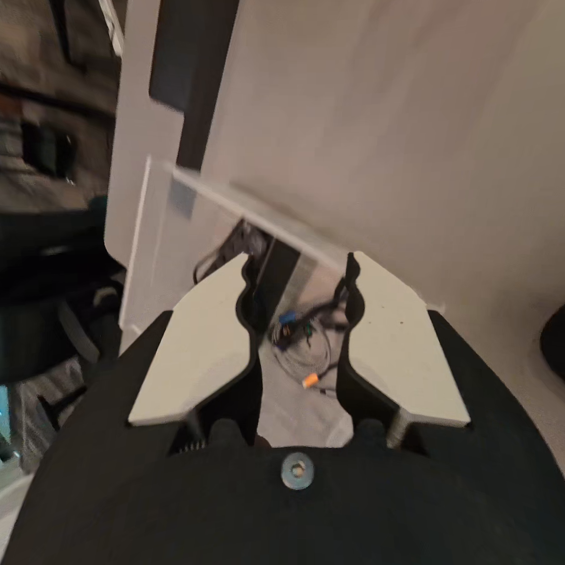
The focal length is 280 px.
Operator: Tell me the distance from the viewpoint to the surface at (446, 163). (in mm)
Robot: About 230 mm from the camera.
Operator: Can you estimate how far the grey table seen at (416, 109) is from the surface at (47, 70) (mm)?
Robot: 2404 mm
Operator: Estimate the distance between the camera and the surface at (189, 166). (in mm)
Robot: Looks like 379 mm.
Operator: How much distance separates the camera from the surface at (519, 417) (mm)?
Robot: I'd estimate 58 mm.
Operator: Depth estimate for the surface at (47, 70), please. (in mm)
Robot: The depth is 1735 mm.
Operator: Estimate the true distance between the surface at (189, 166) and the surface at (446, 163). (in mm)
Robot: Roughly 310 mm.
